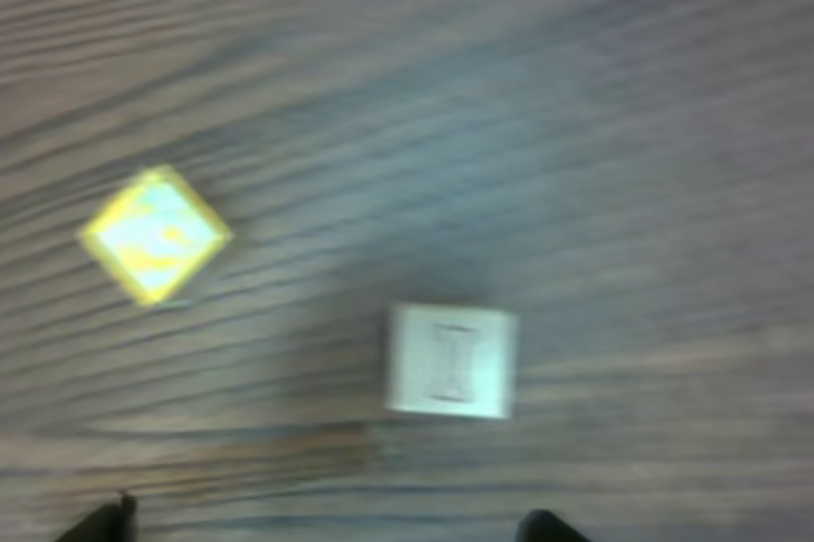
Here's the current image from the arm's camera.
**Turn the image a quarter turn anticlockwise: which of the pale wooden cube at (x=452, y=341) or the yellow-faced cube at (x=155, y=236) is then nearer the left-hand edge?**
the yellow-faced cube

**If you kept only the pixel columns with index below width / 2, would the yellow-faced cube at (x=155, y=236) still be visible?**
yes

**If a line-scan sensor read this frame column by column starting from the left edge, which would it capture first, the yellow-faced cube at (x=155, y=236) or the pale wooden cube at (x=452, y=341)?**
the yellow-faced cube

